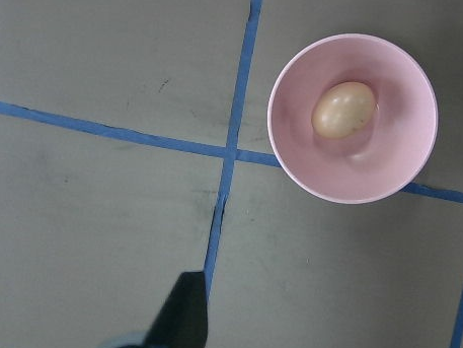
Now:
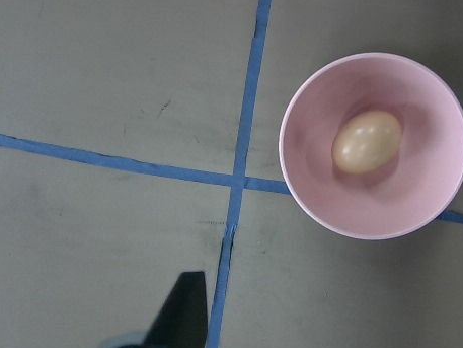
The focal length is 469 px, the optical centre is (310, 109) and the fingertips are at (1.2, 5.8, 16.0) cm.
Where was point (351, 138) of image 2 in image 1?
[329, 106]
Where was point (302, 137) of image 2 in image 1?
[288, 110]
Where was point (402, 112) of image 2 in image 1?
[377, 85]
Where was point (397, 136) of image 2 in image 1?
[371, 106]
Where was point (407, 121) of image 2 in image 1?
[381, 93]
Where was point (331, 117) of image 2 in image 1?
[313, 90]
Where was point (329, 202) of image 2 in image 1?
[312, 169]
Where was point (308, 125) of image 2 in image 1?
[293, 98]
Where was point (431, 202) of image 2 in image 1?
[402, 170]
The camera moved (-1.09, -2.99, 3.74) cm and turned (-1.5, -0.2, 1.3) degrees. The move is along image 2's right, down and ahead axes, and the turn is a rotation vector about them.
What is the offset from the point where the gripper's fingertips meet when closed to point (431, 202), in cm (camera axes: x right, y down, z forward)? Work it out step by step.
Match in image 1: (402, 170)
Lens distortion: small
Corrected for the turn = (402, 170) rotated by (1.5, 0.2, -1.3) degrees = (405, 155)
Shift in y = 155 − 202 = -47 px
Pixels from centre = 155 − 109 = 46 px
Depth = (focal length × move down − pixels from centre × move ahead) / shift = (469 × (-2.99) − 46 × 3.74) / (-47) = (-1402.31 − 172.04) / (-47) = -1574.35 / (-47) = 33.5 cm
Right of the camera = (x − centre x) × depth / focal length = (431 − 310) × 33.5 / 469 = 8.6 cm
Down from the camera = (y − centre y) × depth / focal length = (202 − 109) × 33.5 / 469 = 6.6 cm
Offset = (right, down, depth) − fingertips = (8.6, 6.6, 33.5) − (1.2, 5.8, 16.0) = (7.4, 0.8, 17.5) cm
Between the fingers? no
